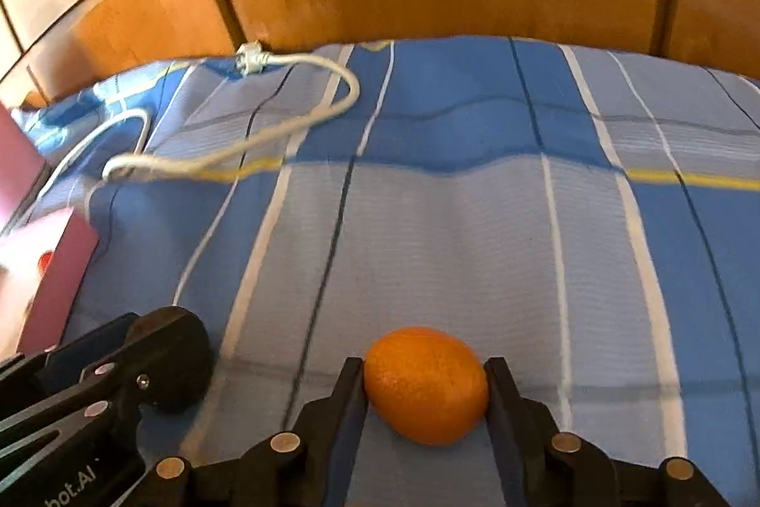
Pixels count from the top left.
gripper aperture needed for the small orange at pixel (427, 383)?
4 centimetres
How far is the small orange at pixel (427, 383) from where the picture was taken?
10 centimetres
